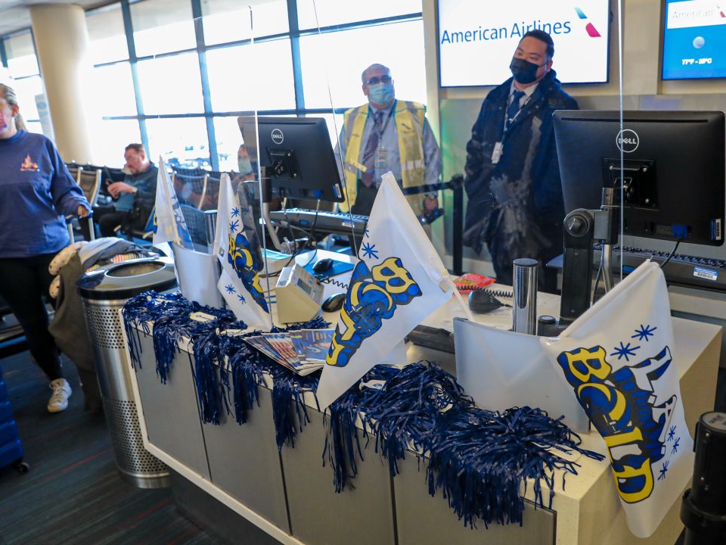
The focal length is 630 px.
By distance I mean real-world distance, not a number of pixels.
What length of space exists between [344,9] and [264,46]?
1.21 feet

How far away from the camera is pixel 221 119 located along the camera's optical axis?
2.22 m

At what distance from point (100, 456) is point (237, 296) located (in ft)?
4.64

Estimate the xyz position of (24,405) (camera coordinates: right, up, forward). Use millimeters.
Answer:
(-1761, -692, 3353)

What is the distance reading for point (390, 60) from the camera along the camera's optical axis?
2.20m

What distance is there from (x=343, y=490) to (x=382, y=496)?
13 centimetres

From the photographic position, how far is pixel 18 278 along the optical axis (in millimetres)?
3031

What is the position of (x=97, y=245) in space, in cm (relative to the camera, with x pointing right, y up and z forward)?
(-123, 12, 297)

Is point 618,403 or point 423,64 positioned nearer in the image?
point 618,403

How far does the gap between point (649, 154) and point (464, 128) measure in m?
0.82

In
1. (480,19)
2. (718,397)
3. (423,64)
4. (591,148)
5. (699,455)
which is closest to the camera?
(699,455)

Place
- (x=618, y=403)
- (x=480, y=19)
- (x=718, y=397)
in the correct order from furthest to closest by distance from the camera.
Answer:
1. (x=718, y=397)
2. (x=480, y=19)
3. (x=618, y=403)

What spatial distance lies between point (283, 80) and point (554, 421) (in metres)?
1.39

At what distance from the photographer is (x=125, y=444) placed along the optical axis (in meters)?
2.59

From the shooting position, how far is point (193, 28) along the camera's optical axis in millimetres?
2350

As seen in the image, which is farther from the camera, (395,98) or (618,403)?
(395,98)

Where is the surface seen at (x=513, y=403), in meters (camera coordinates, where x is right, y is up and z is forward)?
(0.32, -0.28, 1.34)

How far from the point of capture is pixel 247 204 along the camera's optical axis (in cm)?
207

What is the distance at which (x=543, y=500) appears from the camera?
115cm

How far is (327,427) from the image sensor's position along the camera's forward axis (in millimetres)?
1548

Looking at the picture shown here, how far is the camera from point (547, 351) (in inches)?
46.4

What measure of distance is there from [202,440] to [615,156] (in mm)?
1529

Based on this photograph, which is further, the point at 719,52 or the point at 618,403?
the point at 719,52
